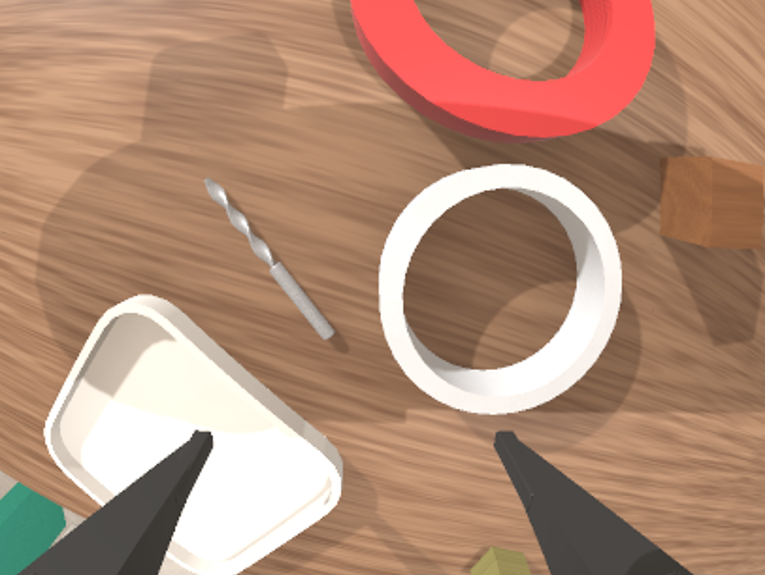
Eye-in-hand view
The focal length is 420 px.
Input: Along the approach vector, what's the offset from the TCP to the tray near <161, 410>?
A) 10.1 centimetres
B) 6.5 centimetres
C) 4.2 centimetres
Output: C
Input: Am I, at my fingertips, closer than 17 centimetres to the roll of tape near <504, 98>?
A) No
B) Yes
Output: B
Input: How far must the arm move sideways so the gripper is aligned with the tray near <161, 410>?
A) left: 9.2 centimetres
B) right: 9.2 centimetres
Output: A
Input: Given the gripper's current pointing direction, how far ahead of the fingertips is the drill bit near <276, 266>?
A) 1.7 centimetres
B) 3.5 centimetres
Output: B
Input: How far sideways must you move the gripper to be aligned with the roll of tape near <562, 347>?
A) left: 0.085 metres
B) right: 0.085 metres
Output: B
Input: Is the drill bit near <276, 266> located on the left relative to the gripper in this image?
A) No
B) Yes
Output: B
